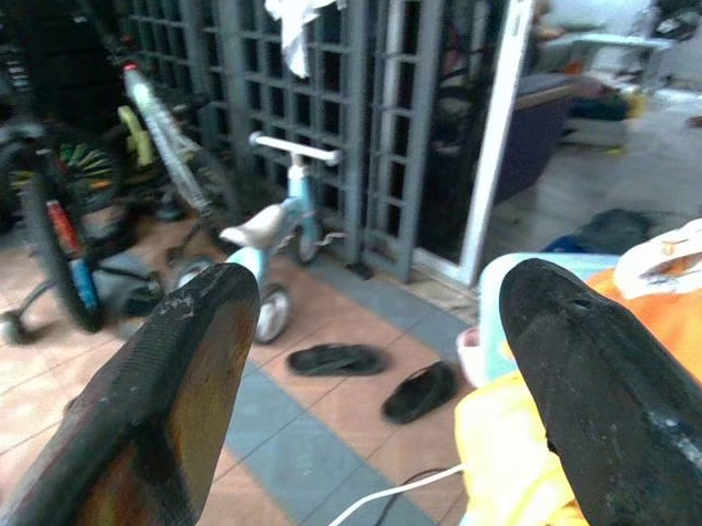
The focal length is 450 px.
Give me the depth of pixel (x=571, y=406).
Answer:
75mm from the camera.
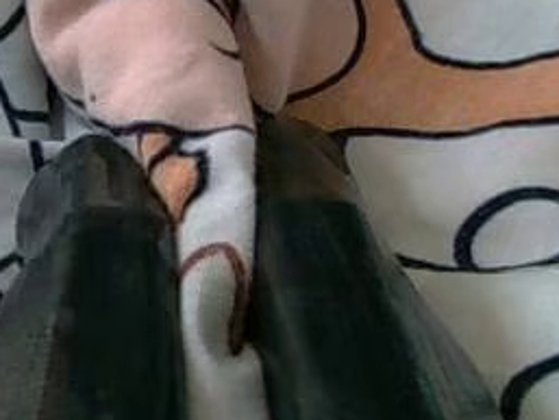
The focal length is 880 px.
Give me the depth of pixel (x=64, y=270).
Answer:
63mm from the camera.
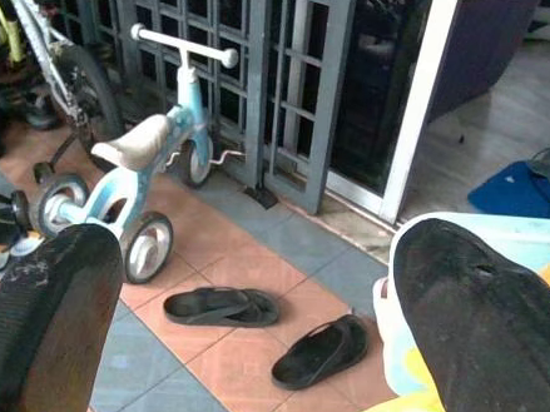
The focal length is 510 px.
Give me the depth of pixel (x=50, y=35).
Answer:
1355mm from the camera.
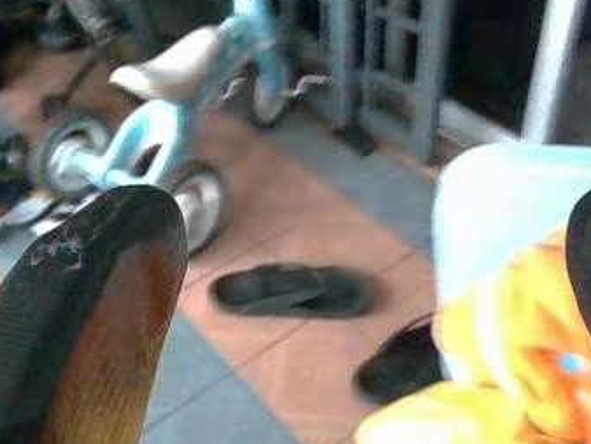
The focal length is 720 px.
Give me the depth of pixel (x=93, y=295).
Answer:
71mm from the camera.
